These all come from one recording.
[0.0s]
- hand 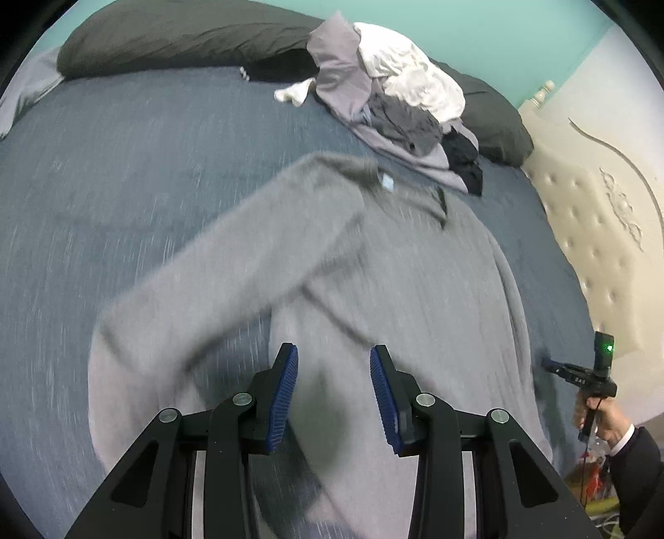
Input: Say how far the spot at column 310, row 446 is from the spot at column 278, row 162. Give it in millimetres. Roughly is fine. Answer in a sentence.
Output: My estimate is 359 mm.
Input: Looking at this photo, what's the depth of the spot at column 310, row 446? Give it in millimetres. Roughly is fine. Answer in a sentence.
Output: The depth is 179 mm.
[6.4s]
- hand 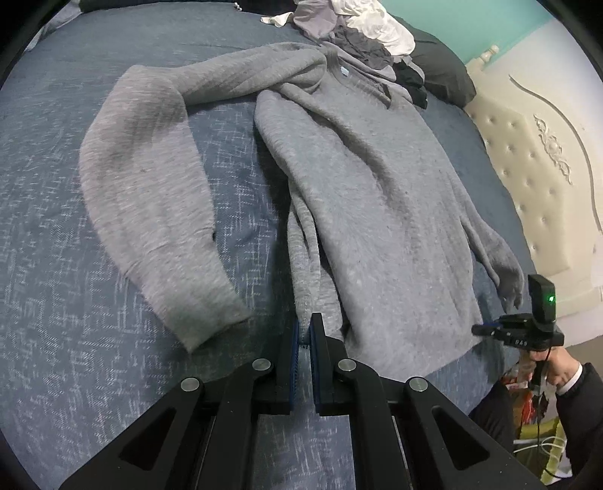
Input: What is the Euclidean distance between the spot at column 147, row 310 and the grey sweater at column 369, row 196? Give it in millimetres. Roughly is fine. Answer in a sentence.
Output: My estimate is 241 mm.
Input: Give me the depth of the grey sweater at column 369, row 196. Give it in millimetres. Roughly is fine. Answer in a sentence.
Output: It's roughly 247 mm from the lens.
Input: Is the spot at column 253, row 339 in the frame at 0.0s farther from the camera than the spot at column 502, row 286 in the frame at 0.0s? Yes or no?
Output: no
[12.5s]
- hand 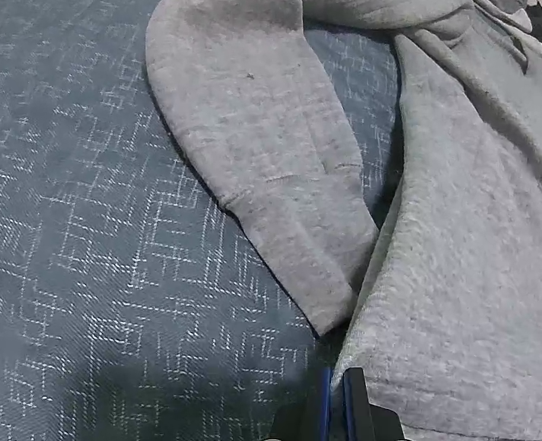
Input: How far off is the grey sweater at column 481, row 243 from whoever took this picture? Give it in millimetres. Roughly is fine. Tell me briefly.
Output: 204 mm or so.
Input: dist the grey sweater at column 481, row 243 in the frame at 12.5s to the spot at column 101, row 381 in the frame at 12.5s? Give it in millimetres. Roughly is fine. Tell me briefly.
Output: ~222 mm
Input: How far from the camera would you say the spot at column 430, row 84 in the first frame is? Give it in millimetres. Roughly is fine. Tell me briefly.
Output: 527 mm or so.
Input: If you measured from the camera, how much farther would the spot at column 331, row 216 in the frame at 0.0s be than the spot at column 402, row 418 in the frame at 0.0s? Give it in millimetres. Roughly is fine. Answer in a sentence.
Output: It's 179 mm farther away.
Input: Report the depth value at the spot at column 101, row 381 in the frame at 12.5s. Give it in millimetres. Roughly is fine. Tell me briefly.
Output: Roughly 120 mm from the viewpoint.
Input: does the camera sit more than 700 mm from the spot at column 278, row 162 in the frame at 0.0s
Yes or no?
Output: no
